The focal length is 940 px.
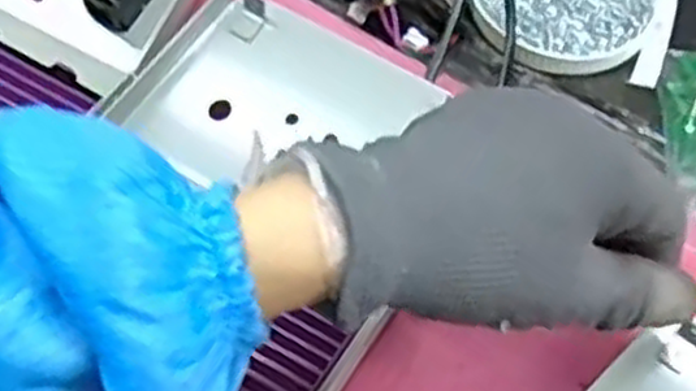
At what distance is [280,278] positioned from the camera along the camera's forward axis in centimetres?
27.0

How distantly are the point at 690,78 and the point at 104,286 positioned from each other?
0.321 m

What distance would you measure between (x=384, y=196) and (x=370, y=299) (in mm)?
30

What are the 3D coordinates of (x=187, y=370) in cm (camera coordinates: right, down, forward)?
(-4.2, 4.7, 25.4)

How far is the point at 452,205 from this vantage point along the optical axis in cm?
27.4

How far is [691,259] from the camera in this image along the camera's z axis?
39.5 centimetres

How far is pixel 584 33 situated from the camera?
0.471m

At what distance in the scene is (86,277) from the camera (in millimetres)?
244

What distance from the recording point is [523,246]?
27.9 centimetres

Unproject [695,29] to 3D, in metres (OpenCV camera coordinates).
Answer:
(0.178, -0.086, 0.474)

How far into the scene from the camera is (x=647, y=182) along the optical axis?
0.963 feet

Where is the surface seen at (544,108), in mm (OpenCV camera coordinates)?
(61, -27, 291)

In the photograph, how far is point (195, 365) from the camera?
0.843 feet

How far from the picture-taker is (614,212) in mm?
290
